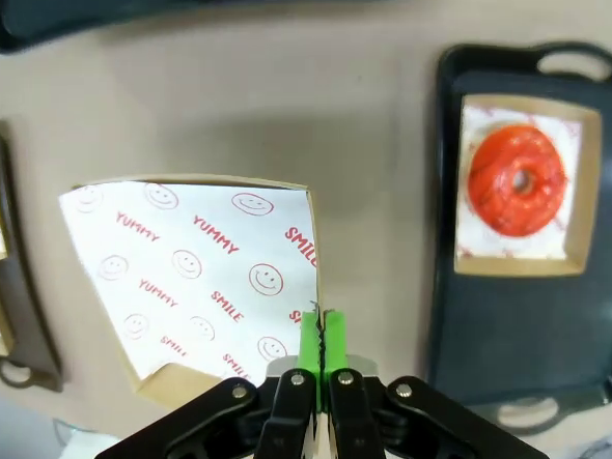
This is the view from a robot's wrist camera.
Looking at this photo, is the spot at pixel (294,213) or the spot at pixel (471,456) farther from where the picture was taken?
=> The spot at pixel (294,213)
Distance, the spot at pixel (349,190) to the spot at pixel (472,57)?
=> Roughly 15.8 centimetres
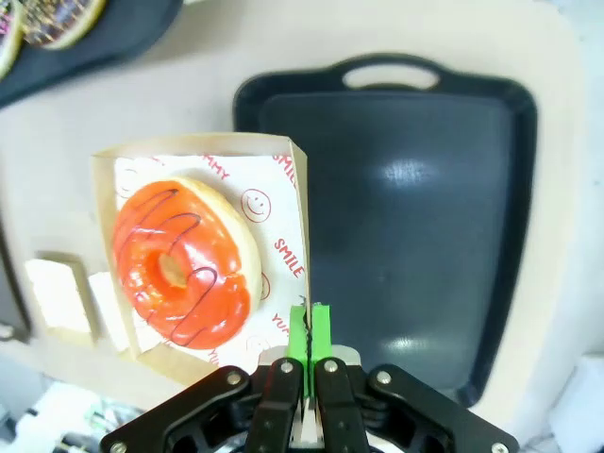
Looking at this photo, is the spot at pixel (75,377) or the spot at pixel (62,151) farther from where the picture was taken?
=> The spot at pixel (75,377)
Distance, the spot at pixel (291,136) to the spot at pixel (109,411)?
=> Roughly 88.7 centimetres
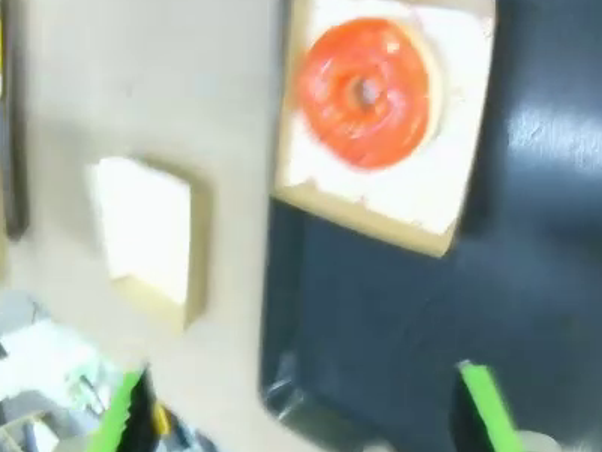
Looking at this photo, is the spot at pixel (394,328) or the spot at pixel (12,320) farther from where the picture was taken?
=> The spot at pixel (12,320)
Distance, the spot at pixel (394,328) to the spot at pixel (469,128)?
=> Roughly 15.1 centimetres
